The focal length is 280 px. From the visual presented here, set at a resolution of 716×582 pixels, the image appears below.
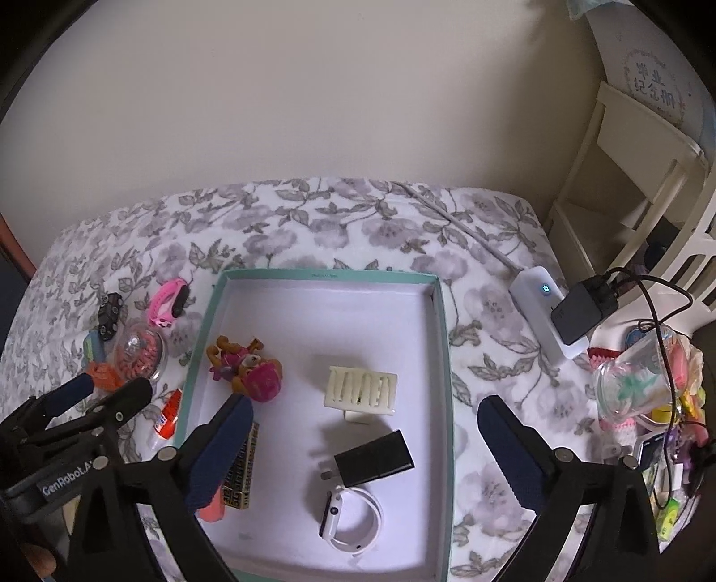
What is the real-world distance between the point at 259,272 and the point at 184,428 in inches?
6.95

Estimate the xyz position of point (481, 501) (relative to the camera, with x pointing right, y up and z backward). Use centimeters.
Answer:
(10.4, -16.3, -18.5)

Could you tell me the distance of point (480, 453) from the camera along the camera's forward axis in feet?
0.685

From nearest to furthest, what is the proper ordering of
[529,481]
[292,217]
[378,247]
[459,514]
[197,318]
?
1. [529,481]
2. [459,514]
3. [197,318]
4. [378,247]
5. [292,217]

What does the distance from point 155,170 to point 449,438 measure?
2.177ft

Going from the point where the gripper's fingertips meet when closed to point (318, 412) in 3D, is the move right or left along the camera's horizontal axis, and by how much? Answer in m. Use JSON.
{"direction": "left", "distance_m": 0.040}

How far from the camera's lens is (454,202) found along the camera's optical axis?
38.5 cm

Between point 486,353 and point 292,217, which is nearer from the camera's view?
point 486,353

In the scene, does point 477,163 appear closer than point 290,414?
No

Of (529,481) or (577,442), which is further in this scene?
(577,442)

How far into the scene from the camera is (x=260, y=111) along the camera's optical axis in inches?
12.83

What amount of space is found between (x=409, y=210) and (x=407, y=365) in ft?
0.753

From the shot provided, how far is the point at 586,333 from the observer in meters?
0.201

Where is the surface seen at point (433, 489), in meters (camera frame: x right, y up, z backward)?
(0.059, -0.145, -0.192)

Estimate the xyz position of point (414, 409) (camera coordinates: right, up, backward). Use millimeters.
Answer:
(45, -83, -230)

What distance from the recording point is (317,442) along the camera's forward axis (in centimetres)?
21.5

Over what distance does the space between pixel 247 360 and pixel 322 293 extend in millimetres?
112

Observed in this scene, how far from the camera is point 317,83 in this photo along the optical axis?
29.4 centimetres

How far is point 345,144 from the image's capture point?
381 millimetres

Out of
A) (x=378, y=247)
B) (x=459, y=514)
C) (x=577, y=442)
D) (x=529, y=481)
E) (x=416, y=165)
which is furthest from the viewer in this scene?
(x=416, y=165)

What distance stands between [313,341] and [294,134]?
33.7 cm

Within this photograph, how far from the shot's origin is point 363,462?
6.76 inches

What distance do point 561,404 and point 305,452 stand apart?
0.857ft

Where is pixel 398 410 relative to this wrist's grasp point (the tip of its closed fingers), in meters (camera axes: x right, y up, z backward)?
(0.030, -0.047, -0.101)

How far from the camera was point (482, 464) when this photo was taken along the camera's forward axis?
0.203 m

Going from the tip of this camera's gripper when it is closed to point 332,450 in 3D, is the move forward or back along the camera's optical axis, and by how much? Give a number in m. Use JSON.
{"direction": "forward", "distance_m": 0.082}

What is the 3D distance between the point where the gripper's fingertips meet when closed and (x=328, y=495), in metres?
0.110
